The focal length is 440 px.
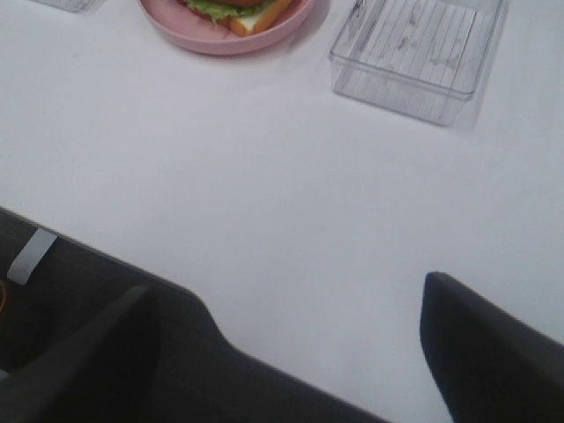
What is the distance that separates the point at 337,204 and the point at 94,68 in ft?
0.964

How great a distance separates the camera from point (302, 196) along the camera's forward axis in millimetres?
387

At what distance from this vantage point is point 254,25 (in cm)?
45.6

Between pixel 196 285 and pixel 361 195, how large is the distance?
0.526 feet

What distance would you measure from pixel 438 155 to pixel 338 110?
0.338 feet

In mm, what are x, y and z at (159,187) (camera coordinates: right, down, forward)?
(-109, -7, 394)

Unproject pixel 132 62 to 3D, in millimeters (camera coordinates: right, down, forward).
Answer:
(-158, -141, 468)

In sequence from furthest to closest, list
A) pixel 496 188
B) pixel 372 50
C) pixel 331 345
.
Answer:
pixel 372 50, pixel 496 188, pixel 331 345

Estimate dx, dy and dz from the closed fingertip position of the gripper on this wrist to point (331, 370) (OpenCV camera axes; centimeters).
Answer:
(3.5, 9.4, 19.8)

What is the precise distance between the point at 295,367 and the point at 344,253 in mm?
96

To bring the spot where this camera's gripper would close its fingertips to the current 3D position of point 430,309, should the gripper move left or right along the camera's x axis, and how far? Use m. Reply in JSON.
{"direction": "right", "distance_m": 0.037}

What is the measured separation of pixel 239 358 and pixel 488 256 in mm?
213

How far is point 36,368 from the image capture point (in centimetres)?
8.1

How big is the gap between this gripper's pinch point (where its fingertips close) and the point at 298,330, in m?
0.223

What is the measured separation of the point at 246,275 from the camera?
354 mm

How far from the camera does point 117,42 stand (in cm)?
48.2

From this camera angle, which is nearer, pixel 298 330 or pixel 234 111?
pixel 298 330

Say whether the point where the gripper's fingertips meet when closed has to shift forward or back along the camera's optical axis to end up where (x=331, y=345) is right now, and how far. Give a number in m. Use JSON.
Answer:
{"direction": "forward", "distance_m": 0.206}

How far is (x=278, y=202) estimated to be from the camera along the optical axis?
0.385m

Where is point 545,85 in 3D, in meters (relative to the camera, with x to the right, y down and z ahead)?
(0.262, -0.109, 0.442)

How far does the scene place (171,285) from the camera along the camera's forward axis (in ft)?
1.164

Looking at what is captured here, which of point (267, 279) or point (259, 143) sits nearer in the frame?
point (267, 279)

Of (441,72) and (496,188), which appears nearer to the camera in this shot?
(496,188)

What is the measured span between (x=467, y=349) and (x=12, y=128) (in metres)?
0.461

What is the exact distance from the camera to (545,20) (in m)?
0.485

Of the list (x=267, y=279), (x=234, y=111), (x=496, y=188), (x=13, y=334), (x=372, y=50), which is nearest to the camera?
(x=267, y=279)

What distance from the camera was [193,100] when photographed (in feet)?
1.450
